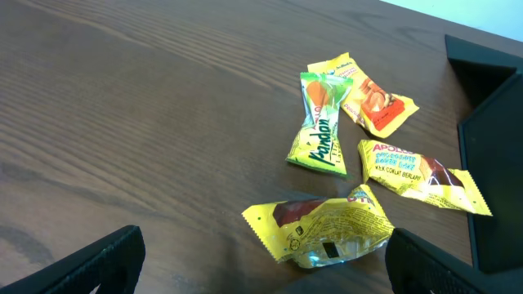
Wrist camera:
Prompt: How much is the width of the yellow snack packet at (320, 232), in cm?
Response: about 4.6 cm

Prompt: From where this photo was taken, how far away is the yellow snack packet at (320, 232), in cm?
Response: about 18.1 cm

Prompt: The yellow snack packet at (320, 232) — real length, in cm?
Response: about 8.9 cm

